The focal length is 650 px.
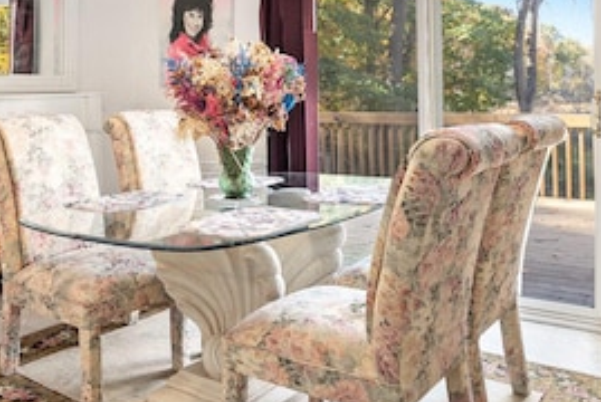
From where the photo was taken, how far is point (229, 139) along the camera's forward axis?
2398 mm

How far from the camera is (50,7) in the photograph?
4.06 metres

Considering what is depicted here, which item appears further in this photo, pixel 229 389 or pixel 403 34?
pixel 403 34

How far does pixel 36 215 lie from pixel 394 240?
4.90 feet

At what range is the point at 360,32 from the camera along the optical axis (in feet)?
12.5

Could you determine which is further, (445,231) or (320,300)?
(320,300)

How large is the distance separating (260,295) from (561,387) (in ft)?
4.01

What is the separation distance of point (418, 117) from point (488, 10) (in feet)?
2.22

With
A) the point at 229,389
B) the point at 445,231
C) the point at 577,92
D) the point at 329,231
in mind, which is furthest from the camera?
the point at 577,92

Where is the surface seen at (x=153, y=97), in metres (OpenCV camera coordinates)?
(-1.06, -0.75, 4.57)

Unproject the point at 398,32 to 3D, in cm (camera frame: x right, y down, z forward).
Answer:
(56, -98, 366)

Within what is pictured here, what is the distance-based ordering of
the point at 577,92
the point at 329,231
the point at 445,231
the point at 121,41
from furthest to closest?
the point at 121,41, the point at 577,92, the point at 329,231, the point at 445,231

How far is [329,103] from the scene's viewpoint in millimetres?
4008

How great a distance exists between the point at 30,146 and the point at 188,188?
0.68 meters

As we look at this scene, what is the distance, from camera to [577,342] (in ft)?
10.1

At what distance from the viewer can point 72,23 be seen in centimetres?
419

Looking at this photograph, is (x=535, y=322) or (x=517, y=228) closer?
(x=517, y=228)

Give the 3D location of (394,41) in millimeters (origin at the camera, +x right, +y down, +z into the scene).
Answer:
(538, -930, 3690)

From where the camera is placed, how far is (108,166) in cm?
451

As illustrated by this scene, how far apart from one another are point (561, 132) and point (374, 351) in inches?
37.1

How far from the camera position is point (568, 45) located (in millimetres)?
3205

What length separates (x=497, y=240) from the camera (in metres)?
2.06

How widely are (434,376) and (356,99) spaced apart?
2.36 meters
